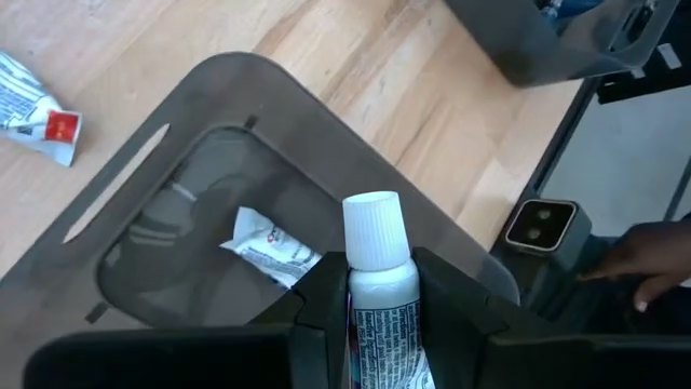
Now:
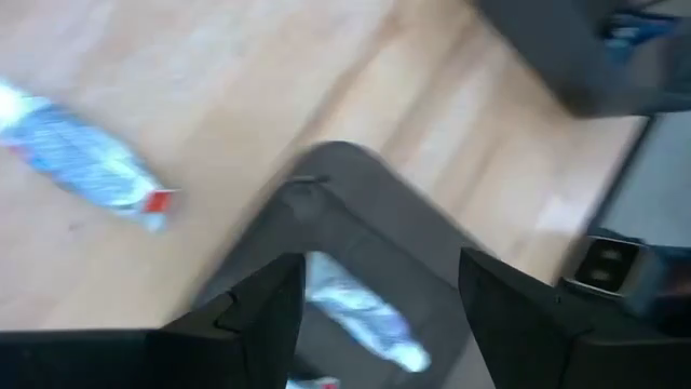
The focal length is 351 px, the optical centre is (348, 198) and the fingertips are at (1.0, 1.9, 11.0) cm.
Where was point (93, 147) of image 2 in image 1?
out of view
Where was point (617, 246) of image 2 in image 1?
[550, 207]
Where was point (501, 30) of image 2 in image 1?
out of view
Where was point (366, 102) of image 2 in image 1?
[305, 47]
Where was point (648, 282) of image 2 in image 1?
[578, 239]
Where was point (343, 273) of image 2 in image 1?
[271, 226]
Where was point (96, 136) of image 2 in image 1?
out of view
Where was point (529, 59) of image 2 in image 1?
[464, 23]
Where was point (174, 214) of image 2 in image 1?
[84, 148]
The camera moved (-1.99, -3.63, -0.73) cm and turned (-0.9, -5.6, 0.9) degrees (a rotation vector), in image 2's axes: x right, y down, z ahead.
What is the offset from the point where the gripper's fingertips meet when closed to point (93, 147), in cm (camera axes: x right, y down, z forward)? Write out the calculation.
Same point in image 1: out of view, so can't triangulate
Depth ≈ 17.2 cm
Right of the camera ≈ -12.7 cm
Down from the camera ≈ -2.5 cm
From the fingertips = (right, down, depth) - fingertips = (-12.7, -2.5, 17.2) - (1.0, 1.9, 11.0) = (-13.7, -4.4, 6.2) cm
Would the fingertips close on that exact spot? no
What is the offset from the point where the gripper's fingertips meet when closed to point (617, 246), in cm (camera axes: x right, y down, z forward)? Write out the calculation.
Same point in image 1: (550, 207)
Lens distortion: small
Corrected for the turn = (550, 207) rotated by (0.9, 5.6, -0.9) degrees = (599, 198)
Parallax in y = 198 - 246 = -48 px
Pixels from centre = 198 - 198 = 0 px
Depth = (focal length · move down - pixels from centre · move ahead) / parallax = (351 · (-3.63) - 0 · (-0.73)) / (-48) = (-1274.13 - 0) / (-48) = -1274.13 / (-48) = 26.5 cm
Right of the camera ≈ 20.6 cm
Down from the camera ≈ 3.7 cm
From the fingertips = (right, down, depth) - fingertips = (20.6, 3.7, 26.5) - (1.0, 1.9, 11.0) = (19.6, 1.8, 15.5) cm
Would the fingertips close on that exact spot? no
